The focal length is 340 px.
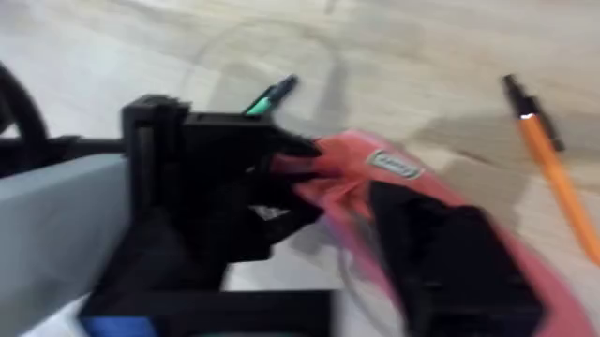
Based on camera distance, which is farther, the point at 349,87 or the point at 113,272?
the point at 349,87

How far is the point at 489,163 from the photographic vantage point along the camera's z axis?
0.258m

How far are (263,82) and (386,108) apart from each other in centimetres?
12.1

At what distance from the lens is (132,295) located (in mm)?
103

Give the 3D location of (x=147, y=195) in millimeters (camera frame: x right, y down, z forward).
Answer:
(-76, 15, 167)

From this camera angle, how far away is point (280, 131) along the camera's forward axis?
0.198 metres

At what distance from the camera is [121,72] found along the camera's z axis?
403 mm

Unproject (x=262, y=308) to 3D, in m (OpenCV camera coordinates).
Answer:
(-0.012, 0.041, 0.096)

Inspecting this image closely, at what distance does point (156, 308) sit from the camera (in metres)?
0.097

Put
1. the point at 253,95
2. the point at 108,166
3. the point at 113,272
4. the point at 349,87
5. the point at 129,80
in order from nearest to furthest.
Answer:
1. the point at 113,272
2. the point at 108,166
3. the point at 349,87
4. the point at 253,95
5. the point at 129,80

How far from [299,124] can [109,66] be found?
0.260 meters

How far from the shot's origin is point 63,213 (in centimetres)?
13.1

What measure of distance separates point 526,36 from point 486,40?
1.02 inches

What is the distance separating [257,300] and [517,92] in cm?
23.7

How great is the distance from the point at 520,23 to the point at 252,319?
27.3cm

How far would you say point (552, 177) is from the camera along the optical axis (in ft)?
0.776

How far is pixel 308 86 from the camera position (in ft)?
1.026

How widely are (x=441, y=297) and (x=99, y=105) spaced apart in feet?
1.447

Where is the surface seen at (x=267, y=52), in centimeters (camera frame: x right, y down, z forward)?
(-3.5, -10.6, 32.9)

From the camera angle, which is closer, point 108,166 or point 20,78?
point 108,166

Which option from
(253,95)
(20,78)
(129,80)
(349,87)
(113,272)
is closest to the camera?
(113,272)

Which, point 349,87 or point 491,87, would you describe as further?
point 349,87

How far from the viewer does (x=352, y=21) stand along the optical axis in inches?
11.70
